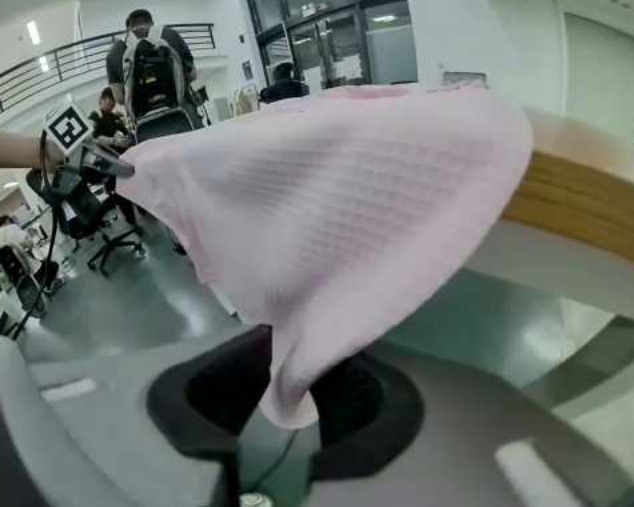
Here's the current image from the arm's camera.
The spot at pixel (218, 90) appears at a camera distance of 4.30 m.
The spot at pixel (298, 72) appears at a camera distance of 3.40 m.
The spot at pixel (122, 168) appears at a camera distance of 0.26 m.
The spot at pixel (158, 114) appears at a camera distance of 0.73 m.
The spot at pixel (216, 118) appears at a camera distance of 4.45 m.
